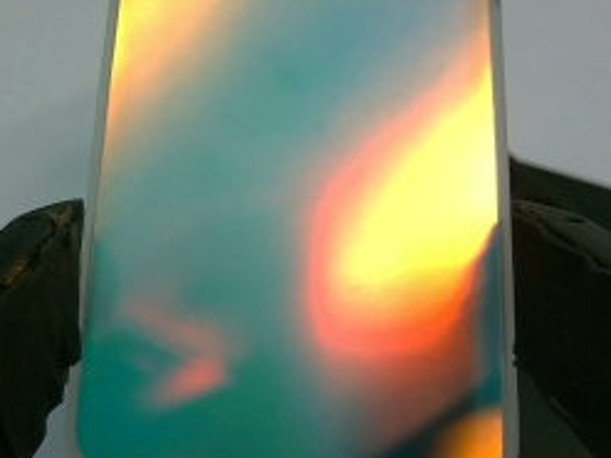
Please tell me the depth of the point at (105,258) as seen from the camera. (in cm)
around 8.4 centimeters

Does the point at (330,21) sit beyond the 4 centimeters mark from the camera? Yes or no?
yes

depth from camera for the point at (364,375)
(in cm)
around 8.3 centimeters

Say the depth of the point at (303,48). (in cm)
around 8.5 centimeters

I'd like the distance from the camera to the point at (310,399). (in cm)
around 8.2 centimeters

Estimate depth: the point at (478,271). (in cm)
around 8.4 centimeters

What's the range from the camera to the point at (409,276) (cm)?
around 8.5 centimeters

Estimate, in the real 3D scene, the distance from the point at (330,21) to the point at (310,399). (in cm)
around 5.9 centimeters

